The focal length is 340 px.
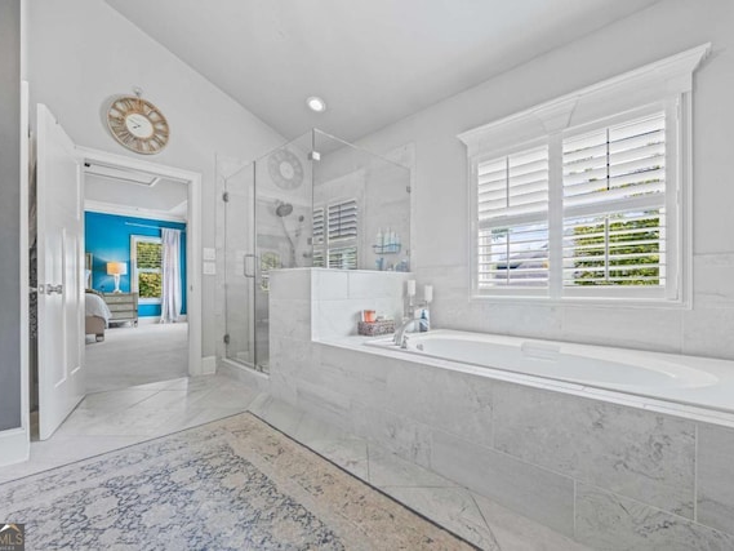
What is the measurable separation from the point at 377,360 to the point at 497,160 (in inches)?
66.9

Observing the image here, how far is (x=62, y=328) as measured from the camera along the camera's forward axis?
6.87 ft

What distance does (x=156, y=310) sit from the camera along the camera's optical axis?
7559 millimetres

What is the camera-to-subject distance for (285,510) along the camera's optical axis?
1.30m

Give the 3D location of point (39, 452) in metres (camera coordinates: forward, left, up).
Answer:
(1.71, 1.70, -0.92)

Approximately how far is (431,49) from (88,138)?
2.74 m

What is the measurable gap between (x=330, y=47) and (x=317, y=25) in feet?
0.57

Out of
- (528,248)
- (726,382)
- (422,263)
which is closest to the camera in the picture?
(726,382)

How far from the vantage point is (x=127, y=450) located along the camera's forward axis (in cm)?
173

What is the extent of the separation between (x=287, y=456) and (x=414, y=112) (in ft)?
9.10

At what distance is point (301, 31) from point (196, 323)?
266cm

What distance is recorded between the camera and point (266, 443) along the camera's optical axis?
1.84m

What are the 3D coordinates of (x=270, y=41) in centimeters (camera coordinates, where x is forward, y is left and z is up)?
(275, 79, 190)

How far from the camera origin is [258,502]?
1.35 metres

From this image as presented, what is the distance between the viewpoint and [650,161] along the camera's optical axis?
1903 mm

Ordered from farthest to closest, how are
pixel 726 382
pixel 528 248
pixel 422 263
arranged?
pixel 422 263 > pixel 528 248 > pixel 726 382

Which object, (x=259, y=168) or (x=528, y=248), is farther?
(x=259, y=168)

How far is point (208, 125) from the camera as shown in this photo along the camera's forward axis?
3.35m

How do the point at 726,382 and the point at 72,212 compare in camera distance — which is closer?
the point at 726,382

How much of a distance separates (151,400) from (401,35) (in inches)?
126

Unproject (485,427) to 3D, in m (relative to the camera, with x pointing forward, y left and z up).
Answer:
(1.40, -0.48, -0.62)

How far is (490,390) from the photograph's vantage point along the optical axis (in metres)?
1.39

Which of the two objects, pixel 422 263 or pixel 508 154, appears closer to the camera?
pixel 508 154
